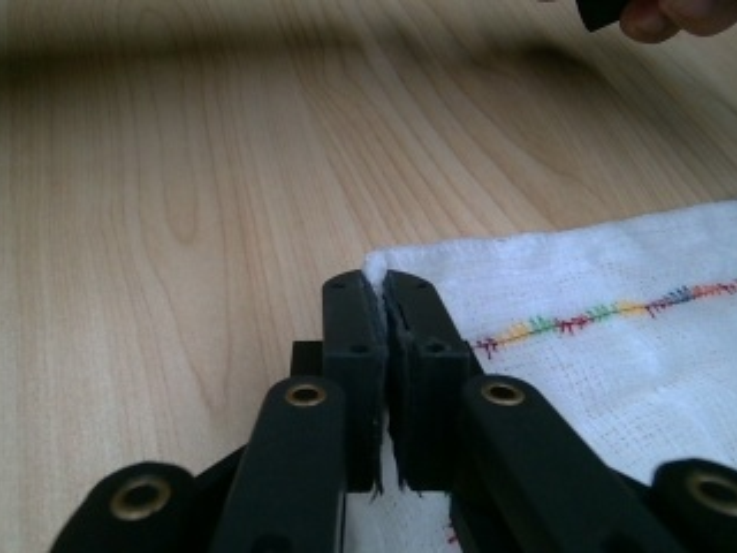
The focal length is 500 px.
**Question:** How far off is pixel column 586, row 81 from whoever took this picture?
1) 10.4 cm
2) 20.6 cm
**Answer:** 2

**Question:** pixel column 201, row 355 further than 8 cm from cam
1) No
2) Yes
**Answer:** 2

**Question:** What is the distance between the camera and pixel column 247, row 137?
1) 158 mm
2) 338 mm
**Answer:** 1

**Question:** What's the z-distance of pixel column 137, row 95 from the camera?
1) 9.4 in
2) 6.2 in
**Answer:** 2

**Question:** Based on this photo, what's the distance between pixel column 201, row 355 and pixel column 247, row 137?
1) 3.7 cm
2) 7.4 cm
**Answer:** 2

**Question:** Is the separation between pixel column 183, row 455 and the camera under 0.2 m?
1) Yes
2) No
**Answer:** 1

